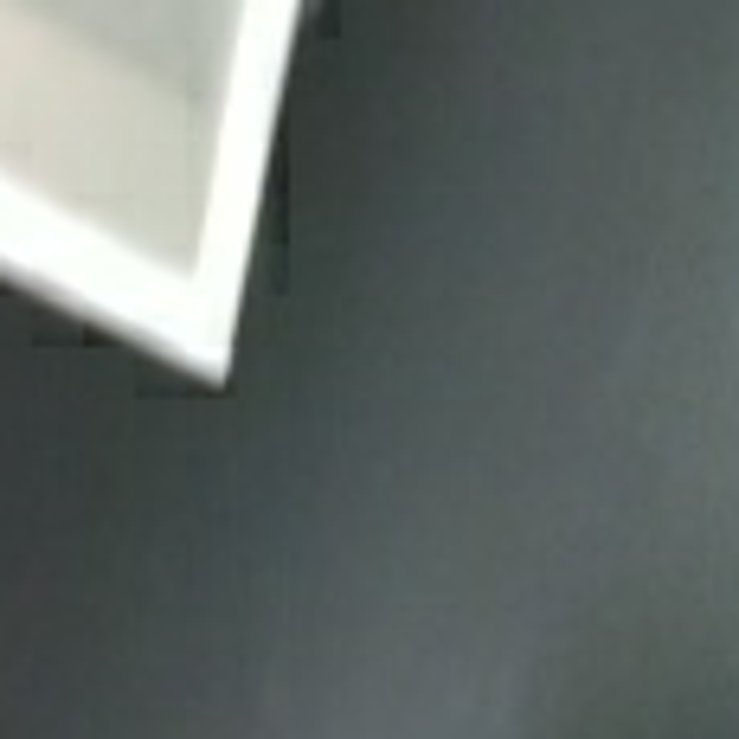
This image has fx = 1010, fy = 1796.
If I'm looking through this camera, how far away is the spot at (330, 677)? Tell me briefly.
Somewhere near 16.1 cm.
Estimate depth: the spot at (99, 388). Tell me briefly.
Maybe 14.7 cm.
From where the camera is, is the spot at (722, 677) the more distant one compared to the spot at (697, 80)?
Yes.
i need the depth for the spot at (504, 73)
Answer in a sentence.
The depth is 14.4 cm.
Please report the distance between the lens and the spot at (716, 729). Tell me briefly.
17.1 cm from the camera.
